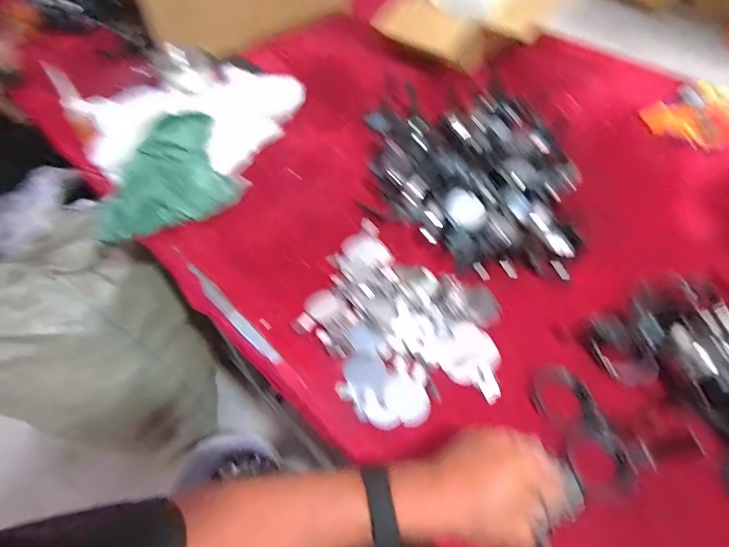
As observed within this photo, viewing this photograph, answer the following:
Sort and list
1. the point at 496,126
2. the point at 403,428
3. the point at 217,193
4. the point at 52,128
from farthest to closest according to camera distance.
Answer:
the point at 52,128 > the point at 496,126 > the point at 217,193 > the point at 403,428

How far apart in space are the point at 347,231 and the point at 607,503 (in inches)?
21.52

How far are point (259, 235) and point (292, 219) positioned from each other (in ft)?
0.225

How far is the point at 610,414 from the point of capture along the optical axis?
1.737ft

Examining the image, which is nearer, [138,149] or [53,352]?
[138,149]

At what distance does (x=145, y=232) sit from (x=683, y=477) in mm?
882

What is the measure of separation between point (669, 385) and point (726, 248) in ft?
1.343

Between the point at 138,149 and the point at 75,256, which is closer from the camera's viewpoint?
the point at 138,149

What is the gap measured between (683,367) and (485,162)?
1.456 ft

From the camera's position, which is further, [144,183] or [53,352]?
[53,352]

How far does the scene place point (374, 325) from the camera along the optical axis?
23.32 inches

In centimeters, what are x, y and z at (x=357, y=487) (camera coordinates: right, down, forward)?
(-0.6, 19.8, 36.4)

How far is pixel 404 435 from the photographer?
0.516 m

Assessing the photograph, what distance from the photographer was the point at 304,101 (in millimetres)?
1038

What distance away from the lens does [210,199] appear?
749mm

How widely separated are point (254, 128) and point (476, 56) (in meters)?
0.619

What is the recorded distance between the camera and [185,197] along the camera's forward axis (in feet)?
2.364

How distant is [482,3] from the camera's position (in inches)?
46.38

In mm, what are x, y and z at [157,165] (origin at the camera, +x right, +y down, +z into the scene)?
(-368, -192, 699)

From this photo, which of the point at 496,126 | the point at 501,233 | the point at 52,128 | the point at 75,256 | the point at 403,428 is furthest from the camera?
the point at 52,128

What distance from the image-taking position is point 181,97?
3.349 feet

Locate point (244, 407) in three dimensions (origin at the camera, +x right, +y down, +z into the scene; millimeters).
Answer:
(-341, 380, 1120)

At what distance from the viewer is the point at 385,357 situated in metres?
0.562
